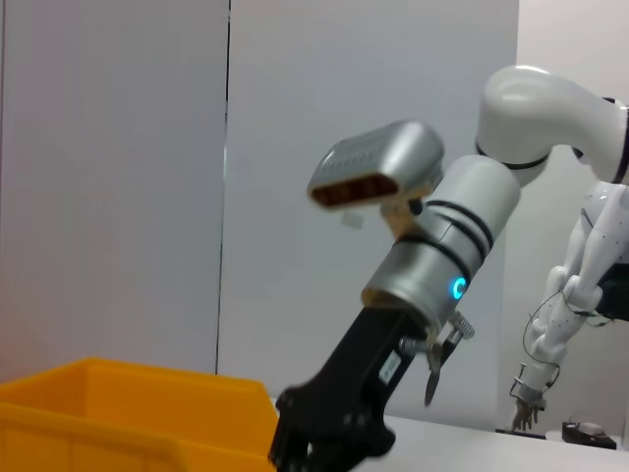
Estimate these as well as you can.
the spot at pixel x=548, y=422 minus the spot at pixel x=71, y=403 depth (centimetres): 168.6
d(the spot at pixel x=293, y=318, the spot at pixel x=458, y=122) (centimetres): 35.4
range the spot at pixel x=360, y=126 to the spot at pixel x=338, y=79 (centimetres): 7.3
further back: the spot at pixel x=338, y=79 or the spot at pixel x=573, y=329: spot at pixel x=573, y=329
the spot at pixel x=360, y=126 distance from viewpoint (centimetres): 82.7
viewer distance to the spot at pixel x=458, y=122 (centimetres): 79.0
camera-to-spot at pixel x=293, y=318 distance (centimetres): 86.4
